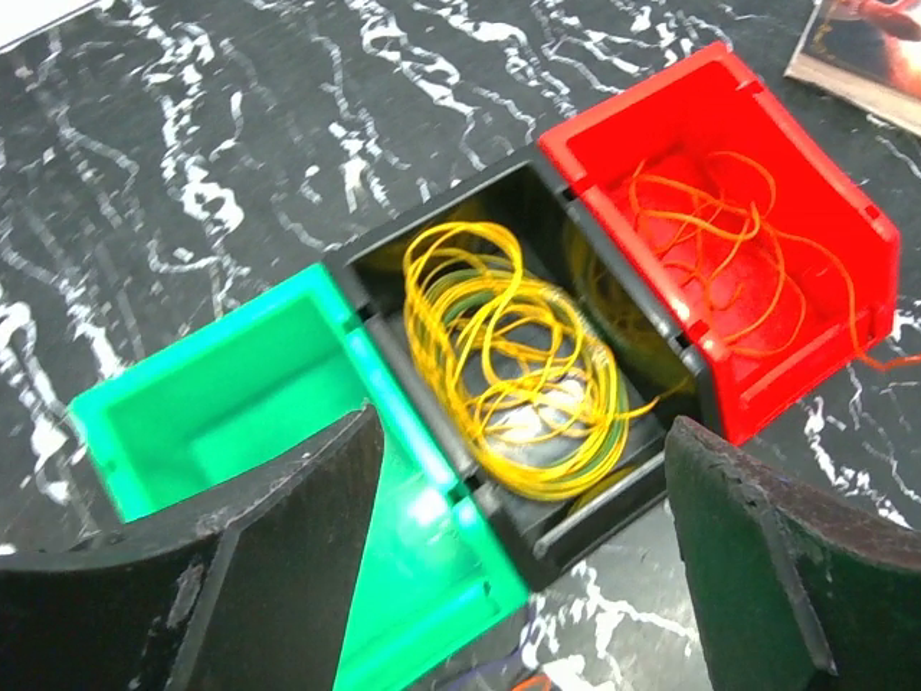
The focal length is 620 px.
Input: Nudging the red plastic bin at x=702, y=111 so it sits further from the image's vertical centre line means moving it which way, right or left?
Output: right
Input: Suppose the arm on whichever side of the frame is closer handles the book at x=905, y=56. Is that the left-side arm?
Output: no
